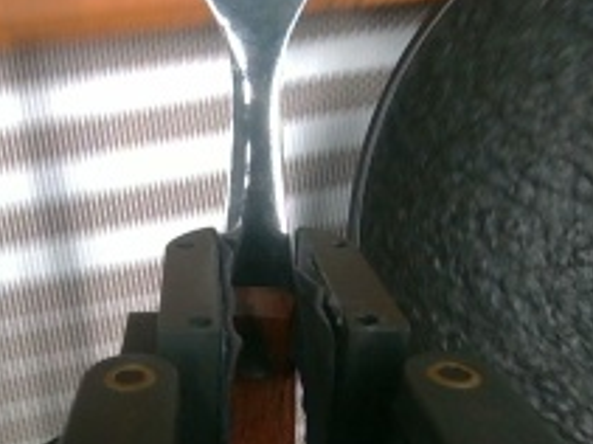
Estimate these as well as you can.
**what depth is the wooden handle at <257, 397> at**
The camera is separated from the wooden handle at <257, 397> by 95mm.

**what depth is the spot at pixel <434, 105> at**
The camera is separated from the spot at pixel <434, 105> by 182mm.

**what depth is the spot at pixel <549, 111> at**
The camera is separated from the spot at pixel <549, 111> by 202mm.

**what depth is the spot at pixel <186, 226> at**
The camera is separated from the spot at pixel <186, 226> by 183mm.

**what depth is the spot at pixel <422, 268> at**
The camera is separated from the spot at pixel <422, 268> by 190mm.

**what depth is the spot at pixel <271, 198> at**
The camera is separated from the spot at pixel <271, 198> by 98mm.

